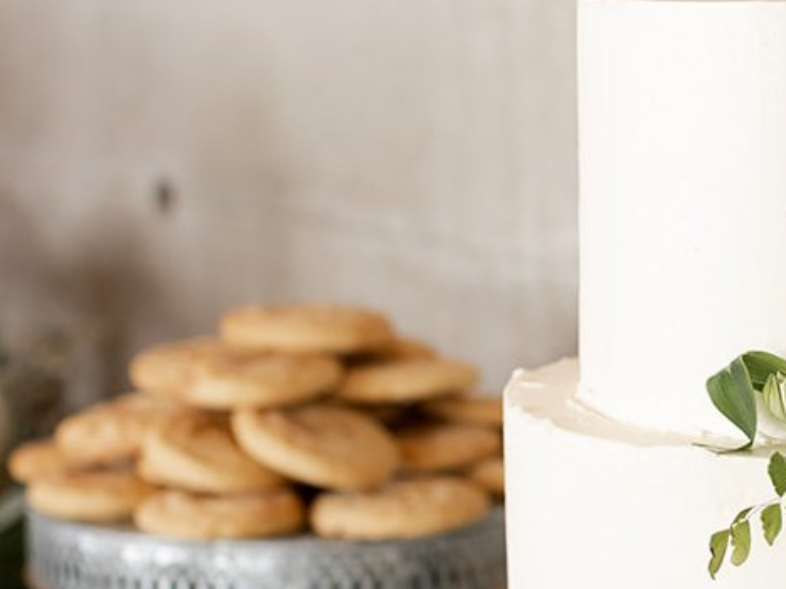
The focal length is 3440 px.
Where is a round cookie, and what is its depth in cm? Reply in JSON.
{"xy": [399, 509], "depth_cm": 153.6}
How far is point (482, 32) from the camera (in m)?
1.951
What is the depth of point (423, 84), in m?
2.006
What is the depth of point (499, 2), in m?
1.933
